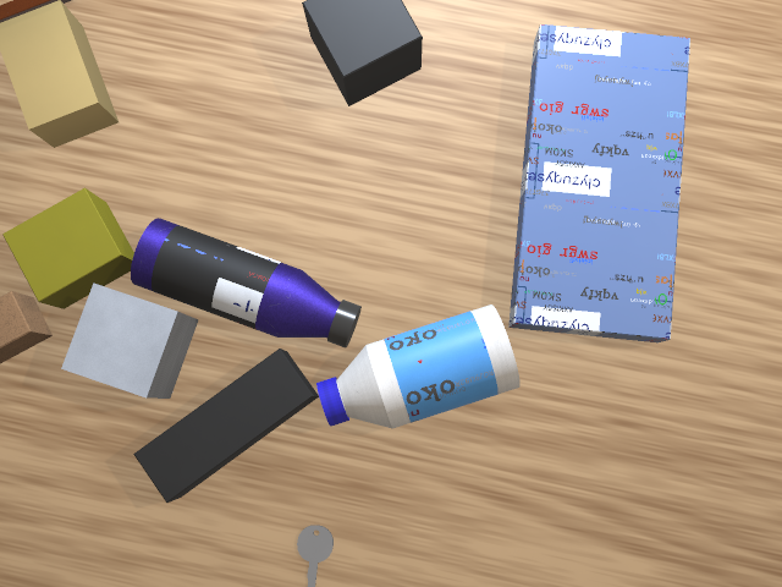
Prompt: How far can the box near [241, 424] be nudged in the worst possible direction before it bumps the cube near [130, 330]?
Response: approx. 2cm

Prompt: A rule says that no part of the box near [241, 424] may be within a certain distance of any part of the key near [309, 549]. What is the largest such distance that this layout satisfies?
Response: approx. 7cm

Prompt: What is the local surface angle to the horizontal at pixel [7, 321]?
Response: approx. 0 deg

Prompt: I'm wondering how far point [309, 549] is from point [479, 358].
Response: approx. 18cm

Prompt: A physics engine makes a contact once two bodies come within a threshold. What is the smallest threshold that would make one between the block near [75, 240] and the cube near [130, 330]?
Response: approx. 1cm

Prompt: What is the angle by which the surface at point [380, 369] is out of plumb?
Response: approx. 72 deg

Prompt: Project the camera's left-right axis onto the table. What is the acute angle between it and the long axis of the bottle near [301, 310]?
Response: approx. 20 deg

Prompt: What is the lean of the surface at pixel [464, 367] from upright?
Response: approx. 78 deg

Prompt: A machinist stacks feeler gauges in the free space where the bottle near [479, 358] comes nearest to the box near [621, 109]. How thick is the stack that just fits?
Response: approx. 1cm

